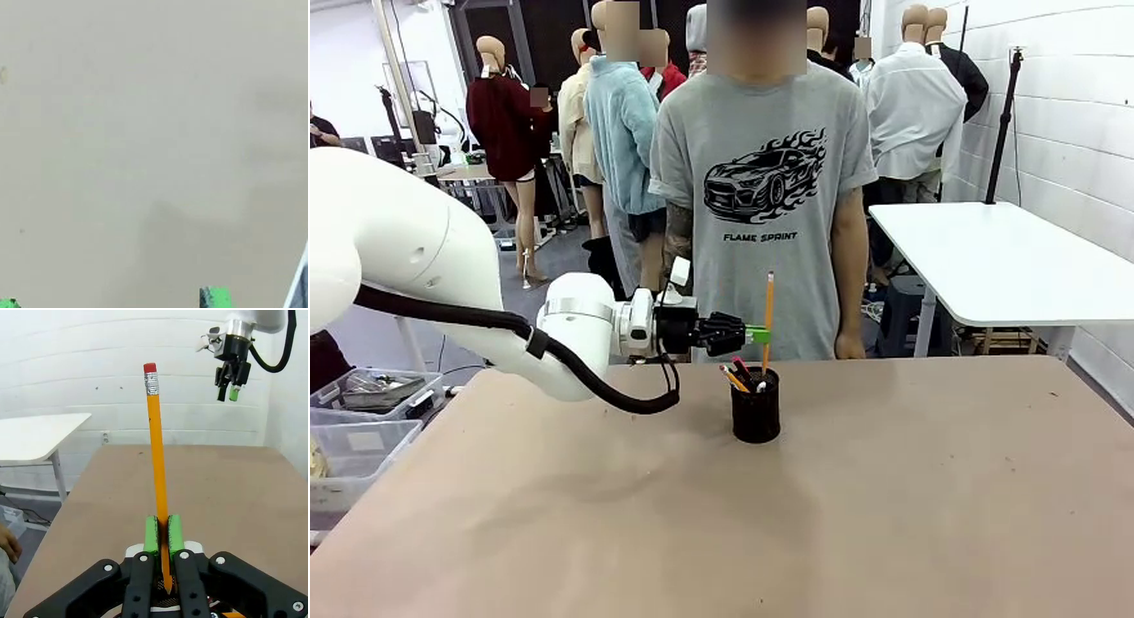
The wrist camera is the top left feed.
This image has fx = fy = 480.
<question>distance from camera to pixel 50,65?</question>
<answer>312 millimetres</answer>
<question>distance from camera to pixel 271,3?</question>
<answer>289 millimetres</answer>
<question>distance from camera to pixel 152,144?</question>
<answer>306 millimetres</answer>
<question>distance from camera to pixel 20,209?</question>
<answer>323 millimetres</answer>
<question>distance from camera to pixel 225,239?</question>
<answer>304 millimetres</answer>
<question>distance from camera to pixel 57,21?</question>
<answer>309 millimetres</answer>
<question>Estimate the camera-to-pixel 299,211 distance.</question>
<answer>297 millimetres</answer>
